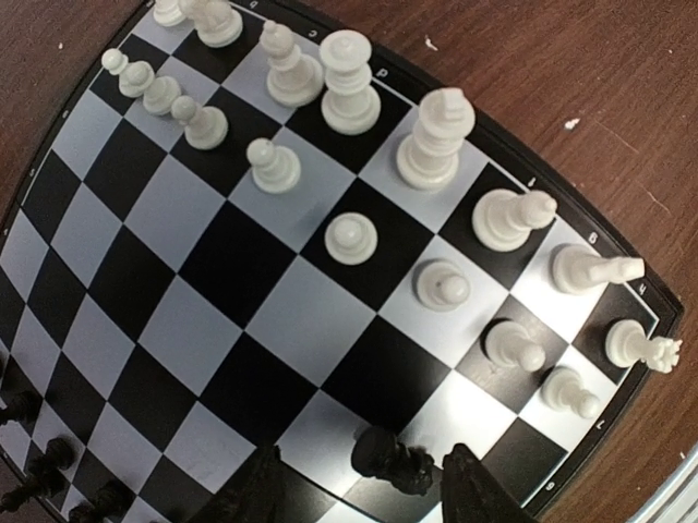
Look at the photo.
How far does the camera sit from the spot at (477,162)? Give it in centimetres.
About 11 cm.
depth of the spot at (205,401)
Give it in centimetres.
The depth is 12 cm.
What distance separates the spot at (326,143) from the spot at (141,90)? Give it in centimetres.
I'd say 8 cm.
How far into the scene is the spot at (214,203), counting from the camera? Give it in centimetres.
It's 12 cm away.
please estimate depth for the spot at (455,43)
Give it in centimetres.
Maybe 13 cm.
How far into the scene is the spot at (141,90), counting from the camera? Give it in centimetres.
Around 11 cm.
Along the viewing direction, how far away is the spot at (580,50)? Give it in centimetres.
That's 13 cm.
